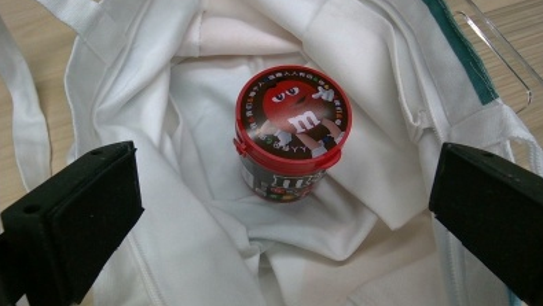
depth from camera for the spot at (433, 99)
approximately 17.9 centimeters
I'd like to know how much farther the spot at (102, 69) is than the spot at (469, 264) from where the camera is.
approximately 6.3 centimeters
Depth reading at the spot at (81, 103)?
approximately 17.1 centimeters
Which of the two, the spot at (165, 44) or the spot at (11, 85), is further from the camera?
the spot at (11, 85)
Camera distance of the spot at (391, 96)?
approximately 22.3 centimeters
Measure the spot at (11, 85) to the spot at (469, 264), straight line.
approximately 35.0 centimeters
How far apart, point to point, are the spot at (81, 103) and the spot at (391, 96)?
approximately 20.7 centimeters
